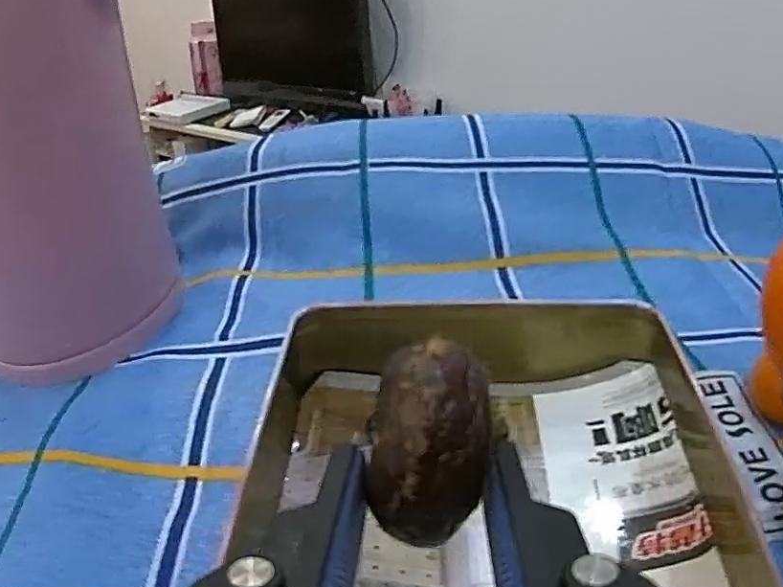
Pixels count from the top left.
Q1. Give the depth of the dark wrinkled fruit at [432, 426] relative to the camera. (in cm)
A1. 9.9 centimeters

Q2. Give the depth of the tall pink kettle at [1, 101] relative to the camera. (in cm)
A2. 19.9 centimeters

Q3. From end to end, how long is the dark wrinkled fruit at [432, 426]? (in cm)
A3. 3.9 centimeters

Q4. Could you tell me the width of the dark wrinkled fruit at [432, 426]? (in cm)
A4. 2.2 centimeters

